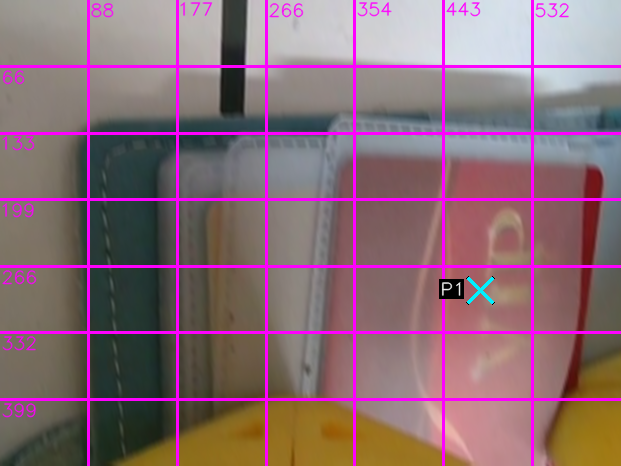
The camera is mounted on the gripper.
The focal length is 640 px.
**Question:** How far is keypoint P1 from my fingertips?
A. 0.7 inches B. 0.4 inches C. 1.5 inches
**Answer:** C

